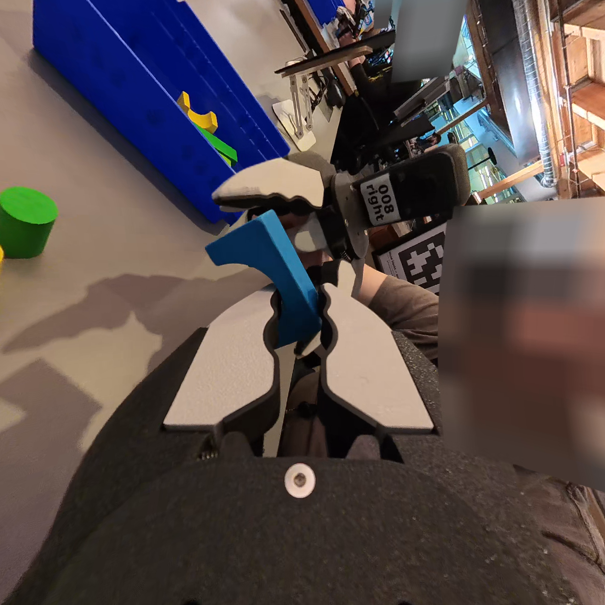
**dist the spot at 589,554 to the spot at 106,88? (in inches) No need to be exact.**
29 in

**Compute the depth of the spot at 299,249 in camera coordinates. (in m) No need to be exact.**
0.22 m

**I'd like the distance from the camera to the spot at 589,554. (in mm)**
266 mm

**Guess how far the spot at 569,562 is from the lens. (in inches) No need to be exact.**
10 in

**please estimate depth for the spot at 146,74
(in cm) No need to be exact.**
27 cm

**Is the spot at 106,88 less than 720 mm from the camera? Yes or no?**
Yes

